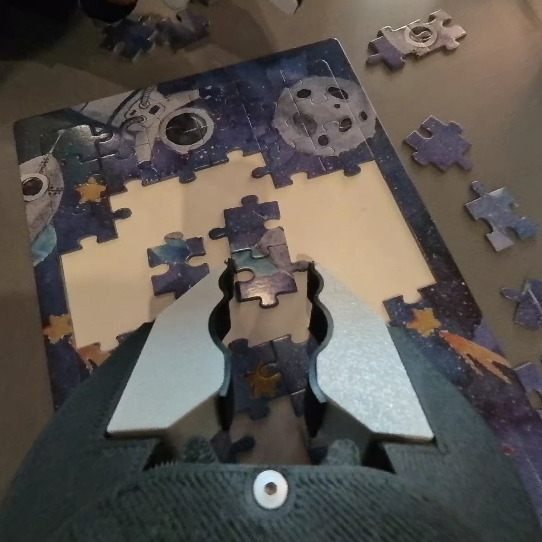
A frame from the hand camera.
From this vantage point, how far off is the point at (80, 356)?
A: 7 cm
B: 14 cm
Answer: B: 14 cm
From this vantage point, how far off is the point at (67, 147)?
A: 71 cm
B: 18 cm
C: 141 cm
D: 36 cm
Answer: B: 18 cm
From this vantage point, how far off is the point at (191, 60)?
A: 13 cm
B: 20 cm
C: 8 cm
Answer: B: 20 cm
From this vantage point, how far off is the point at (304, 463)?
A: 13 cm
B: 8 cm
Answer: A: 13 cm
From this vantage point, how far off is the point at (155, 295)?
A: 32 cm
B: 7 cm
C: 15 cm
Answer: C: 15 cm
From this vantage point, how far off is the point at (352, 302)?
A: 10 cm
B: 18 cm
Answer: A: 10 cm
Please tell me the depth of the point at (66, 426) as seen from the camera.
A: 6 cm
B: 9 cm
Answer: A: 6 cm
